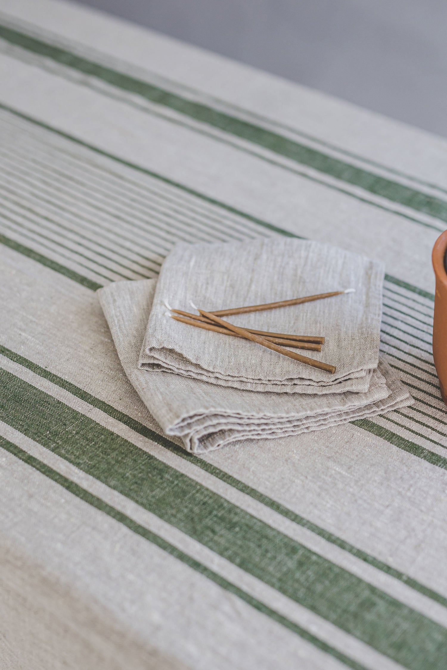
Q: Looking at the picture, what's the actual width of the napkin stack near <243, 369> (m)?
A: About 0.20 m
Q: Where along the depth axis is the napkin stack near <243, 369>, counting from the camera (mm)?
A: About 737 mm
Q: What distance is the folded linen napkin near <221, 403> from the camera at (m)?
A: About 0.71 m
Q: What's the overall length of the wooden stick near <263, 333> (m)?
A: About 0.12 m
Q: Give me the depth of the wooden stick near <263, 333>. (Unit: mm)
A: About 765 mm
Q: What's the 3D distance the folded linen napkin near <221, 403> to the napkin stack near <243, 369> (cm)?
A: About 4 cm
